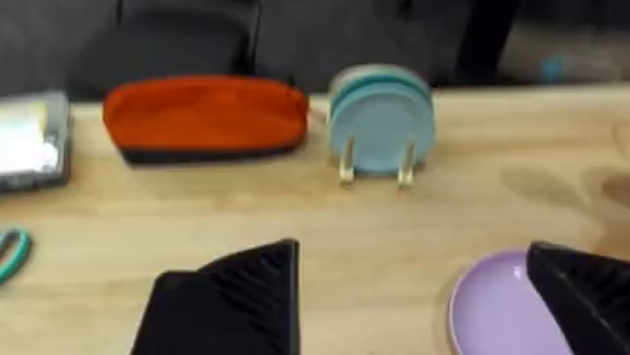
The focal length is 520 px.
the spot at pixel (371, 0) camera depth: 247 cm
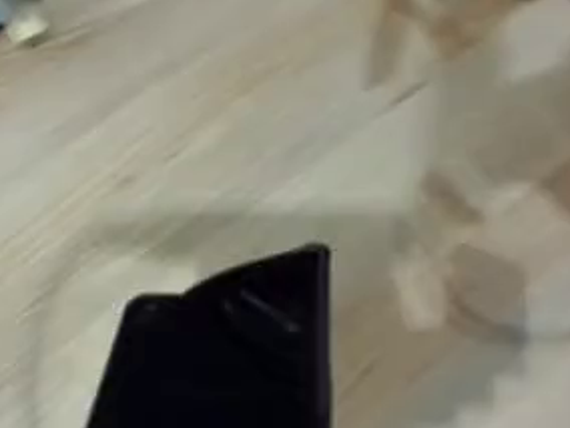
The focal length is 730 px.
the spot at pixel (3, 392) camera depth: 41 cm
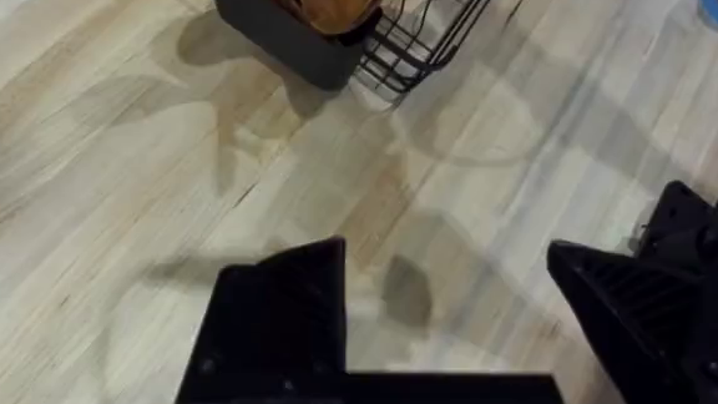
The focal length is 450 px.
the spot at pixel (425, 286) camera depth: 46 cm
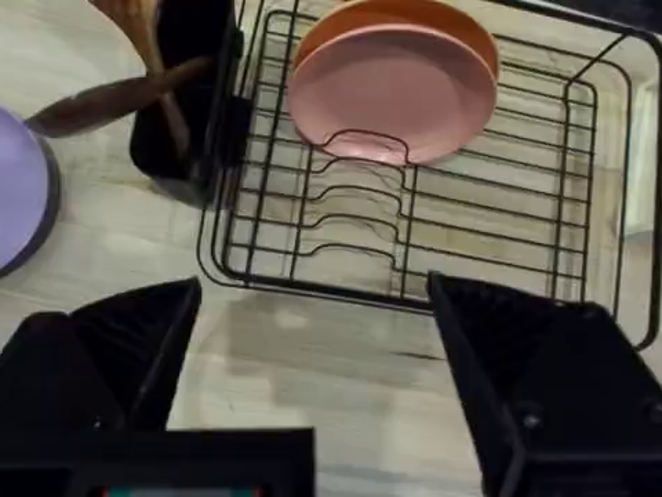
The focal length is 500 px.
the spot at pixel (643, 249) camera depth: 57 cm
